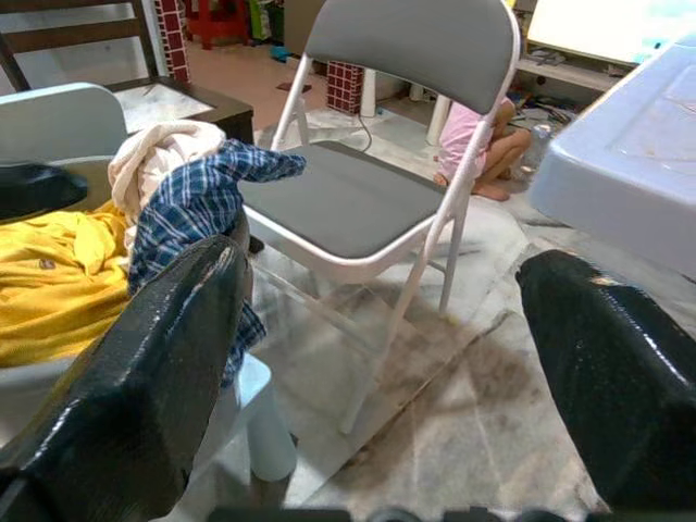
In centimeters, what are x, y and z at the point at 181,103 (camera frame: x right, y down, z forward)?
(-41.7, -38.1, 110.1)

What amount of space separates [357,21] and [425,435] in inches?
33.35

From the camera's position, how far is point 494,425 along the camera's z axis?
3.080 feet

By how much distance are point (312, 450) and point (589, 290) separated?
2.915 feet

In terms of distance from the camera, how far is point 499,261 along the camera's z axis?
53.41 inches

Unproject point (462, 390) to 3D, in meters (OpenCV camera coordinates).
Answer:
(0.259, 0.304, 0.998)

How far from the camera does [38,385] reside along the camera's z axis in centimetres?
30.6

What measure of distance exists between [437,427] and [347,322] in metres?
0.332

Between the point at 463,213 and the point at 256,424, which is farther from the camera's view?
the point at 463,213

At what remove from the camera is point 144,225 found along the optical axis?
0.360 m

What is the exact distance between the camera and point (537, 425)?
946 millimetres

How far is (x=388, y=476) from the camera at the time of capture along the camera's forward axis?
84.4 centimetres

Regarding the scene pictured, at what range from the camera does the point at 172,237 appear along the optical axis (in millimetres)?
339

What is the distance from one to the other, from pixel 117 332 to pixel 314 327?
1057 millimetres

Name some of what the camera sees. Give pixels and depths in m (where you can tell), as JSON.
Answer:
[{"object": "grey folding chair", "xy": [370, 208], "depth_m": 0.800}, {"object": "pink-clad doll", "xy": [459, 133]}]

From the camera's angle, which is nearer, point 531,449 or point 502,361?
point 531,449

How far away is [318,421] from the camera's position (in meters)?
0.920

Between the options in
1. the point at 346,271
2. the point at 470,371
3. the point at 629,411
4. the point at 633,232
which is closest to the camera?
the point at 629,411
